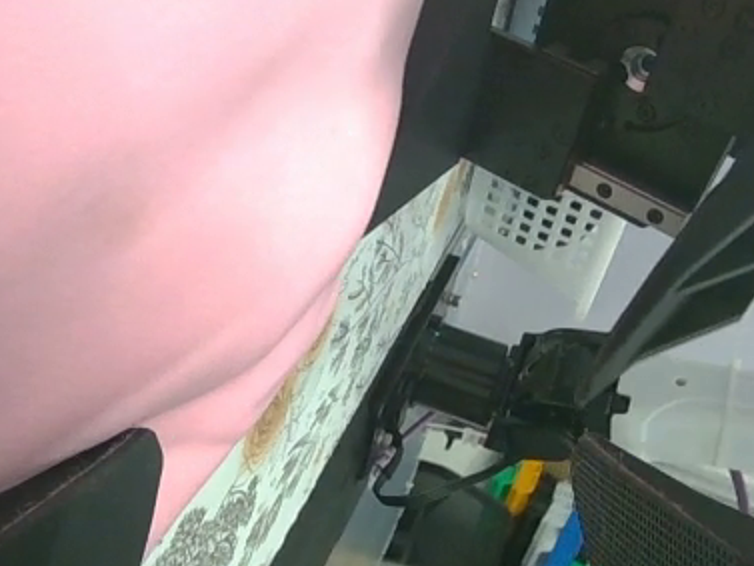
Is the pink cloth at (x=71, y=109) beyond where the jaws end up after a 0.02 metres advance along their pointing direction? No.
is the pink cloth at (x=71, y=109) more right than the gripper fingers No.
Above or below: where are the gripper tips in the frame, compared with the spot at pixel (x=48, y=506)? Above.
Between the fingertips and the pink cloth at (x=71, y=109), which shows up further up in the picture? The pink cloth at (x=71, y=109).
